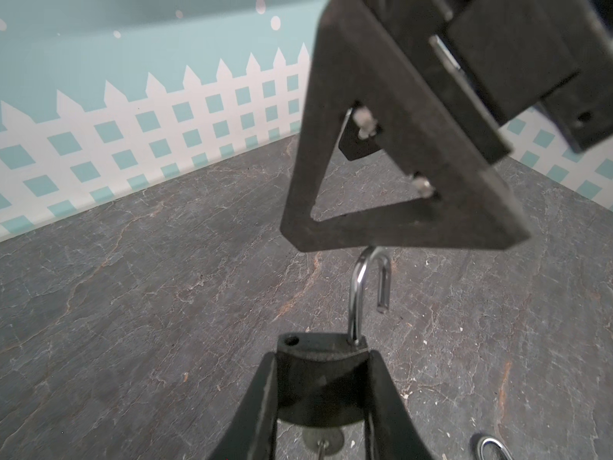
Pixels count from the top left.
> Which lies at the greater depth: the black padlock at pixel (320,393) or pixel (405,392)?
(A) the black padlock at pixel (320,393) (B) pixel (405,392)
B
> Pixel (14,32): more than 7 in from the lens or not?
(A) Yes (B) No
A
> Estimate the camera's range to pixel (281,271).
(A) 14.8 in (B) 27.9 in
A
